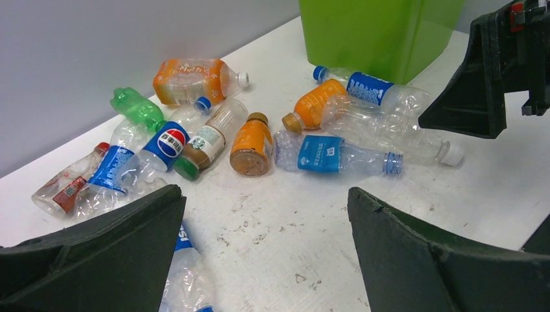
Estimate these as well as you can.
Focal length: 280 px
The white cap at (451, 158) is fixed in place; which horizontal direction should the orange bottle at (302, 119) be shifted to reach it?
right
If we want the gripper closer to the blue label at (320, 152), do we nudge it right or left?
right
